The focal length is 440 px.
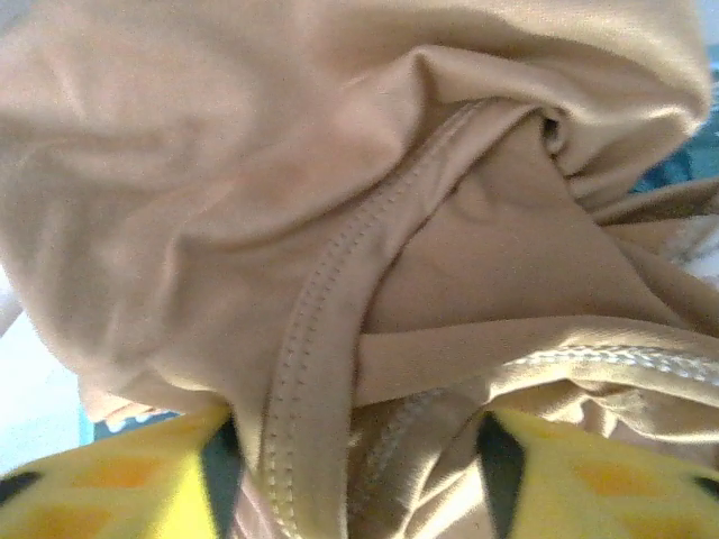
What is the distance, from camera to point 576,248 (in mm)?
112

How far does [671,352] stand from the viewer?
9.7cm

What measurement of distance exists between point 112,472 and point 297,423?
0.03 meters

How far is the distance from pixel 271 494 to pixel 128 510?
0.03 metres

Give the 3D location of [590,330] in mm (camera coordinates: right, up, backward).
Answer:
(50, -13, -95)

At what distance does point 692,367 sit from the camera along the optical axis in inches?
3.79

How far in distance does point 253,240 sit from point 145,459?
0.189 ft

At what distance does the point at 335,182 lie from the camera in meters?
0.11

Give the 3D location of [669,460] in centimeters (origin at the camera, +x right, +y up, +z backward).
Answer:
(4.8, -3.0, -6.7)

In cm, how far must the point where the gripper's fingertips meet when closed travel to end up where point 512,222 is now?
6.4

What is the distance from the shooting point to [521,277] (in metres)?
0.11

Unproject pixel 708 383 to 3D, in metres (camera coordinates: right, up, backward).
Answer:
(0.077, -0.025, -0.096)

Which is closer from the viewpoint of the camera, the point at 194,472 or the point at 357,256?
the point at 194,472

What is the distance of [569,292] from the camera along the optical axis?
0.11m

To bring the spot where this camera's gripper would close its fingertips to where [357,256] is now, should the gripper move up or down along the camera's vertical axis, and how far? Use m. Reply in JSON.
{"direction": "up", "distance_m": 0.037}

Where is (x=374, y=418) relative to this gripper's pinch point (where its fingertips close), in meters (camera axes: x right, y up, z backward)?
(0.003, 0.000, -0.006)

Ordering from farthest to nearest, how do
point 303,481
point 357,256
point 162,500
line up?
point 357,256, point 303,481, point 162,500

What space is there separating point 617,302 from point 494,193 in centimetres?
4.1

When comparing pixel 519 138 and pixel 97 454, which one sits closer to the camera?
pixel 97 454

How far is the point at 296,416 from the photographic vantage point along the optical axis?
0.09m

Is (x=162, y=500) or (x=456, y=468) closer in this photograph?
(x=162, y=500)

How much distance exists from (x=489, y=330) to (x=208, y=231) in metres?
0.07

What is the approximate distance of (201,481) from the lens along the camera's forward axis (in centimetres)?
6.6

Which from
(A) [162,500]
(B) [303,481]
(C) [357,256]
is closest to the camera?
(A) [162,500]

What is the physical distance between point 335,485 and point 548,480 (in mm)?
40

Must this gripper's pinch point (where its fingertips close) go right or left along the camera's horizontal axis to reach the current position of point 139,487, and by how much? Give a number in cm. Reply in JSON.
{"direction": "left", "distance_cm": 3.2}

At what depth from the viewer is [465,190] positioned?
0.12m
